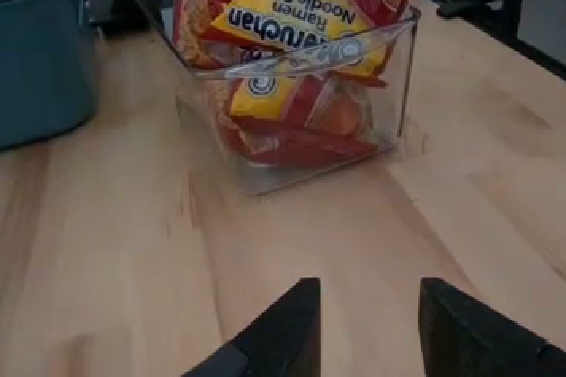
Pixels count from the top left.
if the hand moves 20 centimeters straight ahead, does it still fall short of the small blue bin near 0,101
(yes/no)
yes

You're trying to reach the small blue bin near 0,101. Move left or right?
left

